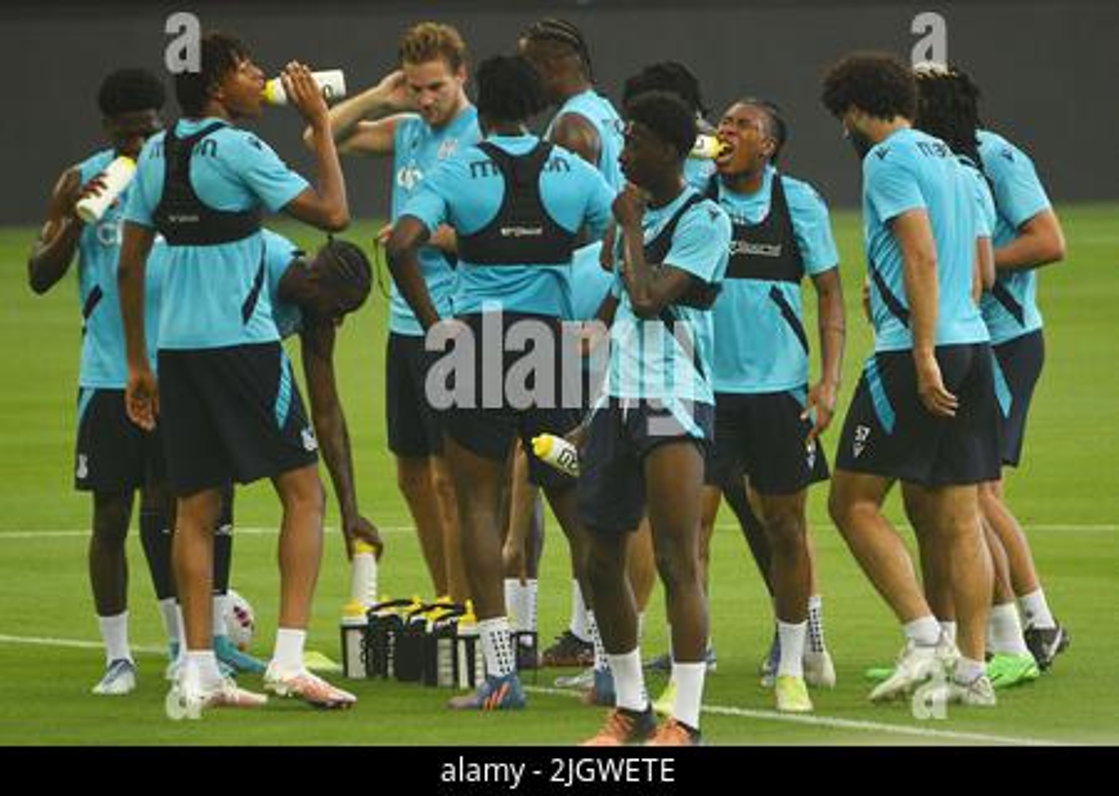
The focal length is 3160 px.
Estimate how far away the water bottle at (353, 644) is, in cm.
1295.3
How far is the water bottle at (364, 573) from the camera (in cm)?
1319.5
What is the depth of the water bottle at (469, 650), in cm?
1263.3
